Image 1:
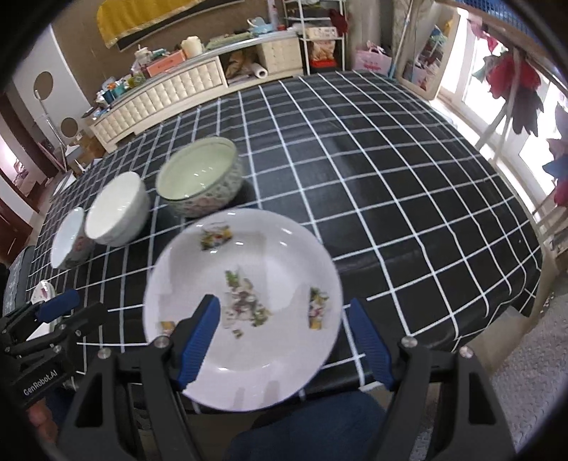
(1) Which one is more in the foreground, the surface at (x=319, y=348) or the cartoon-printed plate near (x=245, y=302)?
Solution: the surface at (x=319, y=348)
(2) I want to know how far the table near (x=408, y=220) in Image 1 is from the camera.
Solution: 8.3 inches
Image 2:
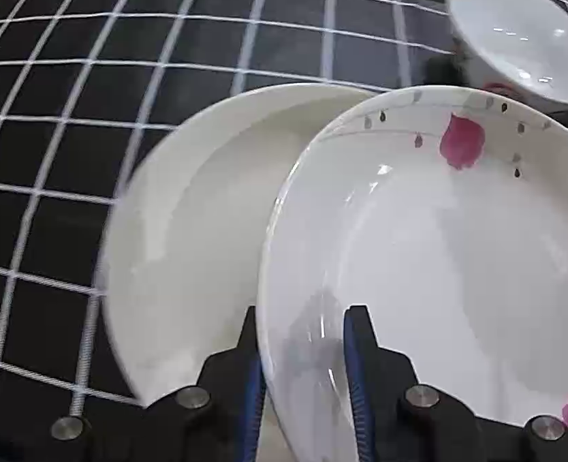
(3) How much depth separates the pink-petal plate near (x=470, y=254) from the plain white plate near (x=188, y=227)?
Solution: 1.1 inches
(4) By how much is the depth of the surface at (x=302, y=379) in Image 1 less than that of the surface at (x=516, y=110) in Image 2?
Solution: 1.0 inches
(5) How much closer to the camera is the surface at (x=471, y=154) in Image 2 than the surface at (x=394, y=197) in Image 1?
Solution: 2.5 inches
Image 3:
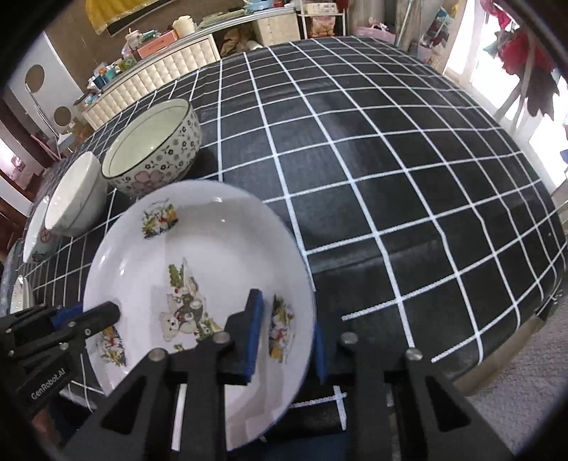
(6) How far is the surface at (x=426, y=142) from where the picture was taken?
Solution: 6.6 inches
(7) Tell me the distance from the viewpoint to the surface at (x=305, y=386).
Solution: 4.2 inches
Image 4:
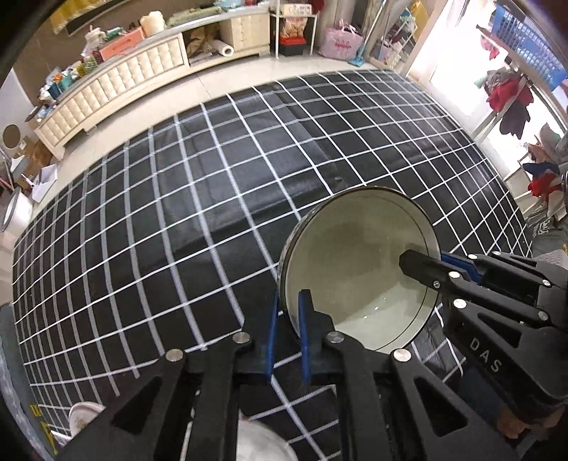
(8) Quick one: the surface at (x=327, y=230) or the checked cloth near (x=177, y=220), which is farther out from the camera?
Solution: the checked cloth near (x=177, y=220)
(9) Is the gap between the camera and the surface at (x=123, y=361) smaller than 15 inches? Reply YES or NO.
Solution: YES
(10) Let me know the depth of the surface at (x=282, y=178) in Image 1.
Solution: 10.3 inches
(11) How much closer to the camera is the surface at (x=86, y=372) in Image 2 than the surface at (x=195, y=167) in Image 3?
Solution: 1.2 inches
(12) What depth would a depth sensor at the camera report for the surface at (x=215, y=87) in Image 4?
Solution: 39.3 inches
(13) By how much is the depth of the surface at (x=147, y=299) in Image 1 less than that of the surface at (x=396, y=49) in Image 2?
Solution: 3.2 inches
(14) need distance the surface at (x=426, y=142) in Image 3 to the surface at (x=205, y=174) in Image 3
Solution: 8.7 inches
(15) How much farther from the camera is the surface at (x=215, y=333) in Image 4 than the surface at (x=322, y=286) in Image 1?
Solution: 1.1 inches
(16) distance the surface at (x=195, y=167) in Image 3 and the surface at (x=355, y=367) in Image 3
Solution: 8.3 inches
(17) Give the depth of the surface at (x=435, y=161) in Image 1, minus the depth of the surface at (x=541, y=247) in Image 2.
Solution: 3.7 inches
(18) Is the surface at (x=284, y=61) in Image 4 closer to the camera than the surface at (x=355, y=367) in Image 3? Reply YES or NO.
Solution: NO
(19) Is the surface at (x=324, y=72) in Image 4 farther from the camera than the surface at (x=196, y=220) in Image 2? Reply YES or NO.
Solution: YES
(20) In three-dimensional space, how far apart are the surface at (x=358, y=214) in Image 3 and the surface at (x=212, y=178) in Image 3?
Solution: 5.2 inches
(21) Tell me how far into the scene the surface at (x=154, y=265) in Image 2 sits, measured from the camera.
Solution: 6.6 inches
